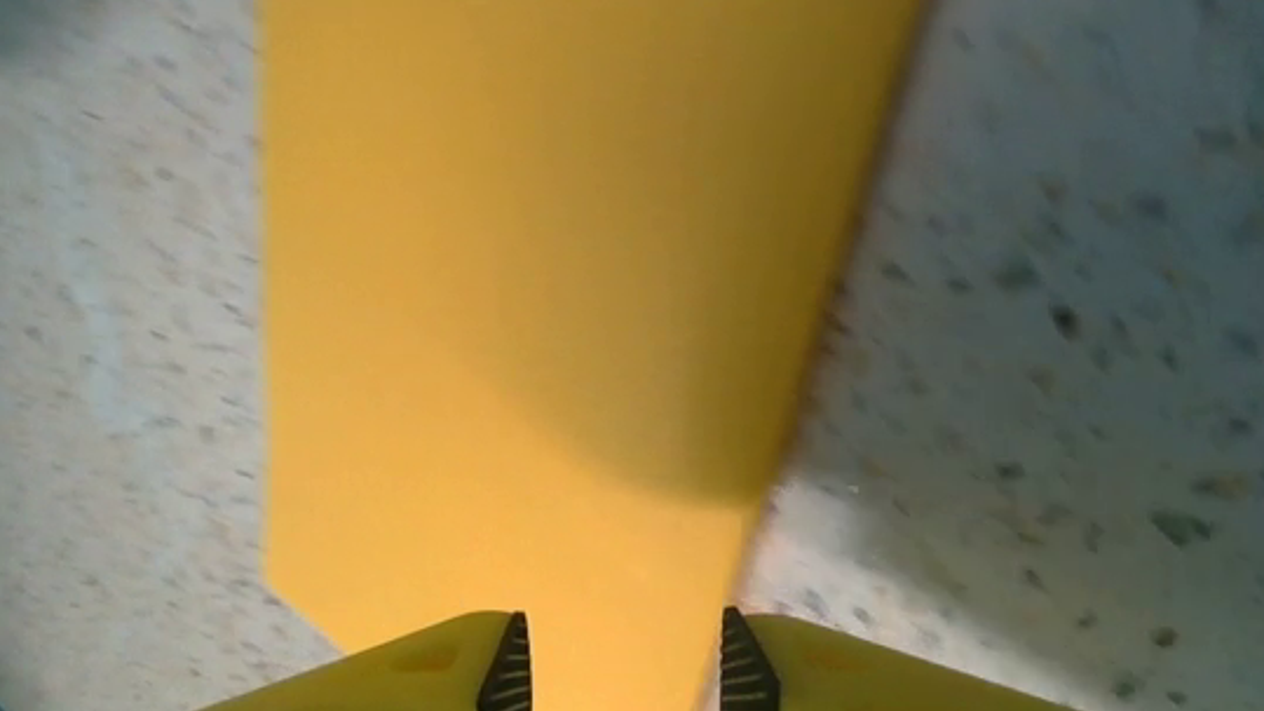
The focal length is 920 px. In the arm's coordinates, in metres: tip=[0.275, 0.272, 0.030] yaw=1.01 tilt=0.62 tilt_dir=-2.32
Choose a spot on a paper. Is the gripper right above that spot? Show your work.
Paper: pixel (566, 167)
Going straight down, the gripper lands at: (741, 545)
Error right in the picture ≈ -0.025 m
Error up in the picture ≈ 0.045 m
Picture right, in the arm's axes = (cos(yaw), sin(yaw)) = (cos(1.01), sin(1.01)) = (0.532, 0.847)
Picture up, in the arm's axes = (-sin(yaw), cos(yaw)) = (-0.847, 0.532)
Move = error right × picture right + error up × picture up = -0.025 × (0.532, 0.847) + 0.045 × (-0.847, 0.532) = (-0.051, 0.003) m
Goal = tip + move = (0.275, 0.272) + (-0.051, 0.003) = (0.224, 0.275) m
Distance to move = √((-0.051)² + 0.003²) = 0.051 m
Lined up (within 0.02 m)? 0.051 ≥ 0.02, so no
